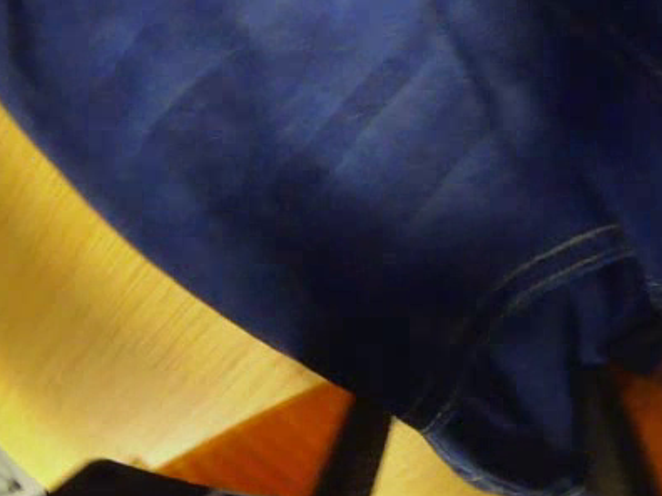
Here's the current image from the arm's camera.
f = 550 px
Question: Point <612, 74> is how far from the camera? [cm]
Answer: About 10.1 cm.

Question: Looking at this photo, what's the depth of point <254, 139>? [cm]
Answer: About 12.1 cm.

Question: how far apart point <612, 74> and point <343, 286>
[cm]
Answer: About 8.3 cm.

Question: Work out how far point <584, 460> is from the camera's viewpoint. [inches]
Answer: About 4.5 in.

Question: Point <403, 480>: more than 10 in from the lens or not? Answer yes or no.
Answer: No.

